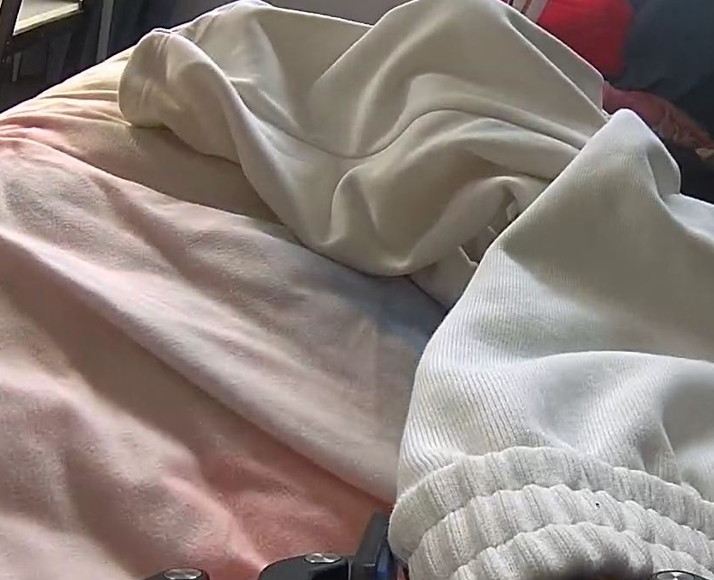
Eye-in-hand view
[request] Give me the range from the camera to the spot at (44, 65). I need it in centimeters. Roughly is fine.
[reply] roughly 170 centimeters
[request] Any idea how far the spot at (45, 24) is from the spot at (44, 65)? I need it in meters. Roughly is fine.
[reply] roughly 0.58 meters
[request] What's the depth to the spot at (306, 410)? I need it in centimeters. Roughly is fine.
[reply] roughly 25 centimeters
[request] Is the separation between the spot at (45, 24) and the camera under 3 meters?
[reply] yes
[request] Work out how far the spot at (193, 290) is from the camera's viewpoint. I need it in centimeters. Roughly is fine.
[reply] roughly 29 centimeters
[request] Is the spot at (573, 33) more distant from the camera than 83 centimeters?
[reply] yes
